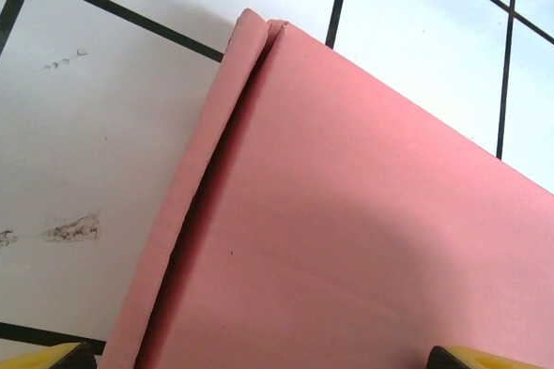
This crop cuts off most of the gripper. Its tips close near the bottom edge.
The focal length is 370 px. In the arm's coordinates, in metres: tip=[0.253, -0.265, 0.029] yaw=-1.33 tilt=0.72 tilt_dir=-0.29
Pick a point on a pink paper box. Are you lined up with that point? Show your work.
Pink paper box: pixel (337, 237)
Going straight down, the gripper lands at: (261, 362)
Offset right in the image ≈ 0.013 m
Offset up in the image ≈ 0.031 m
Image right, in the arm's axes = (cos(yaw), sin(yaw)) = (cos(-1.33), sin(-1.33)) = (0.238, -0.971)
Image up, in the arm's axes = (-sin(yaw), cos(yaw)) = (0.971, 0.238)
Move = offset right × image right + offset up × image up = 0.013 × (0.238, -0.971) + 0.031 × (0.971, 0.238) = (0.033, -0.005) m
New position = tip + move = (0.253, -0.265) + (0.033, -0.005) = (0.286, -0.270) m
Length of the move = √(0.033² + (-0.005)²) = 0.033 m
Lined up (within 0.02 m)? 0.033 ≥ 0.02, so no
